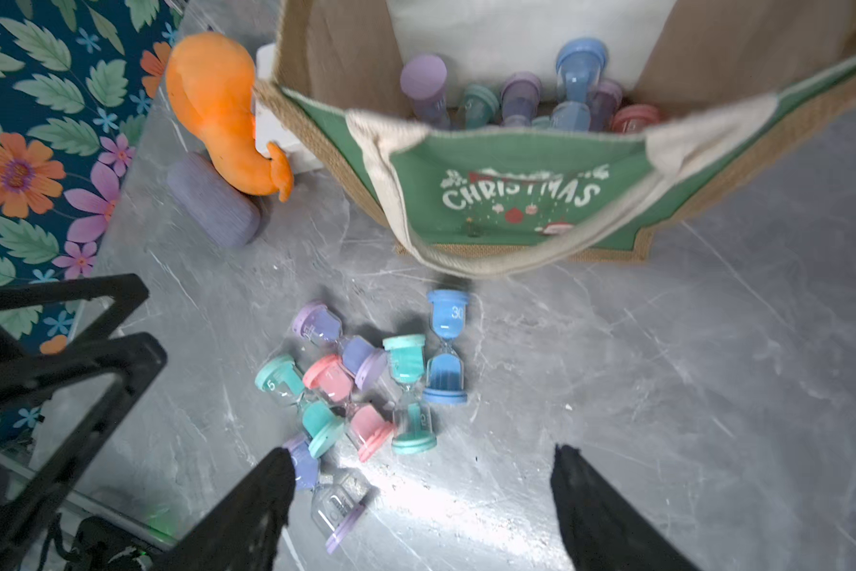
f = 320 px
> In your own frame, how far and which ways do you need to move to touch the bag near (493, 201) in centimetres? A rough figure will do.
right 5, then up 4, then forward 14
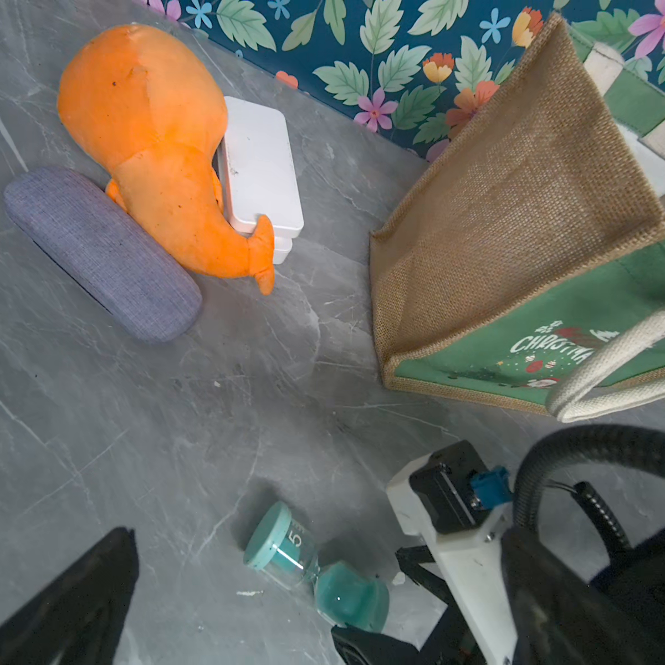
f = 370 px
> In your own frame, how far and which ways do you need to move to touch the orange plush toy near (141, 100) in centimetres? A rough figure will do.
left 13, then up 11, then forward 25
